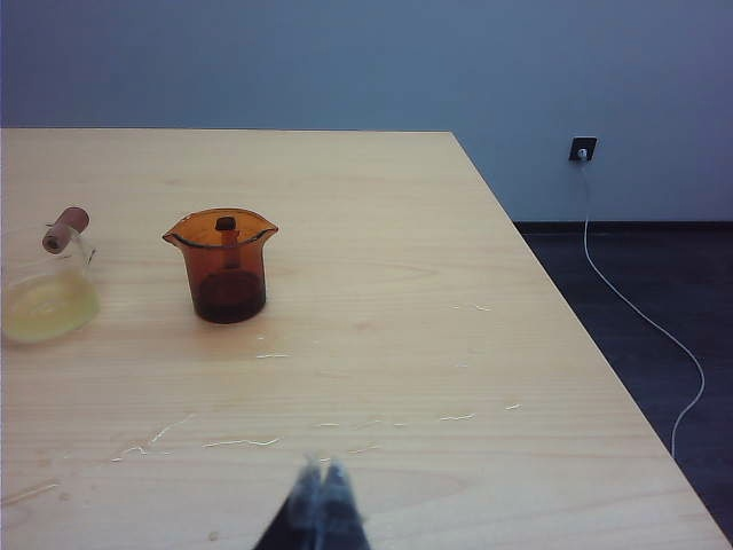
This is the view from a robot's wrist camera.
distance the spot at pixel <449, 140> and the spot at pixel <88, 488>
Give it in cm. 60.7 cm
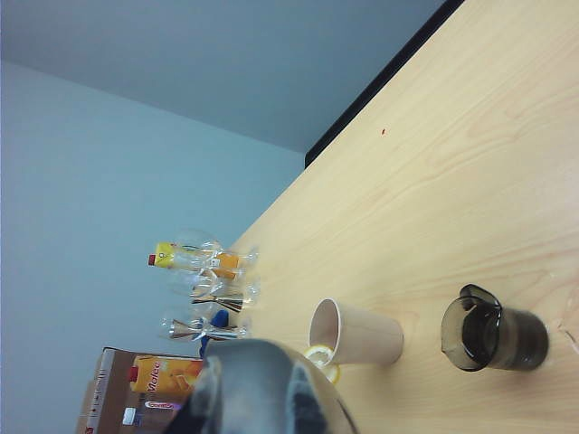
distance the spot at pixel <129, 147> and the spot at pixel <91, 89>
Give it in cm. 38.9 cm
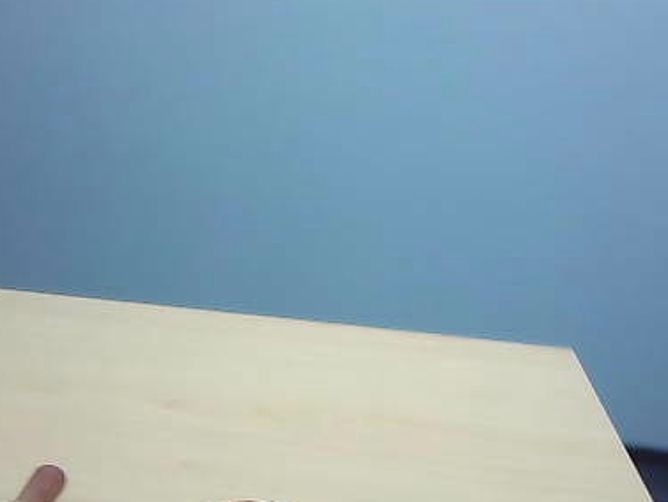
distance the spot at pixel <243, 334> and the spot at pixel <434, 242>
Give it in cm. 121.8 cm
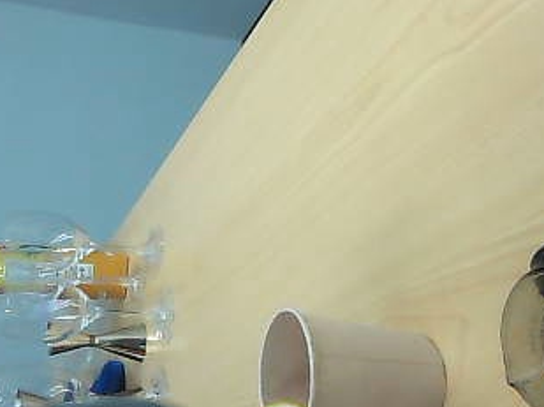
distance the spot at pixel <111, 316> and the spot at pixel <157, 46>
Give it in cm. 166.3 cm
